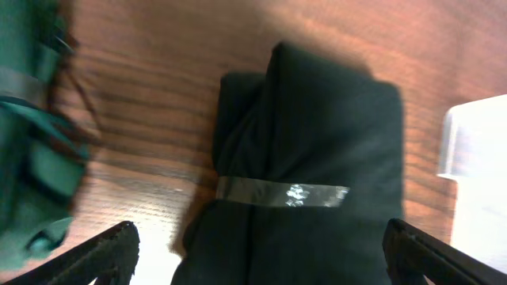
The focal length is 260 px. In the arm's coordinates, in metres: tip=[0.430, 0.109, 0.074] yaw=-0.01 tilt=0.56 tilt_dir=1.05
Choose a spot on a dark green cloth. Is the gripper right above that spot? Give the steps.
Dark green cloth: pixel (309, 131)
Spot straight below the gripper: (233, 211)
Error right in the picture ≈ 0.039 m
Error up in the picture ≈ 0.041 m
Picture right, in the arm's axes = (cos(yaw), sin(yaw)) = (cos(-0.01), sin(-0.01)) = (1.000, -0.010)
Picture up, in the arm's axes = (-sin(yaw), cos(yaw)) = (0.010, 1.000)
Move = error right × picture right + error up × picture up = 0.039 × (1.000, -0.010) + 0.041 × (0.010, 1.000) = (0.039, 0.041) m
Goal = tip + move = (0.430, 0.109) + (0.039, 0.041) = (0.469, 0.150) m
Distance to move = √(0.039² + 0.041²) = 0.057 m
Lined up (within 0.02 m)? 0.057 ≥ 0.02, so no
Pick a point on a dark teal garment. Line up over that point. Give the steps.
Dark teal garment: pixel (41, 174)
Spot straight below the gripper: (233, 211)
Error right in the picture ≈ -0.086 m
Error up in the picture ≈ 0.019 m
Picture right, in the arm's axes = (cos(yaw), sin(yaw)) = (cos(-0.01), sin(-0.01)) = (1.000, -0.010)
Picture up, in the arm's axes = (-sin(yaw), cos(yaw)) = (0.010, 1.000)
Move = error right × picture right + error up × picture up = -0.086 × (1.000, -0.010) + 0.019 × (0.010, 1.000) = (-0.086, 0.020) m
Goal = tip + move = (0.430, 0.109) + (-0.086, 0.020) = (0.344, 0.129) m
Distance to move = √((-0.086)² + 0.020²) = 0.088 m
Already lined up (within 0.02 m)? 0.088 ≥ 0.02, so no
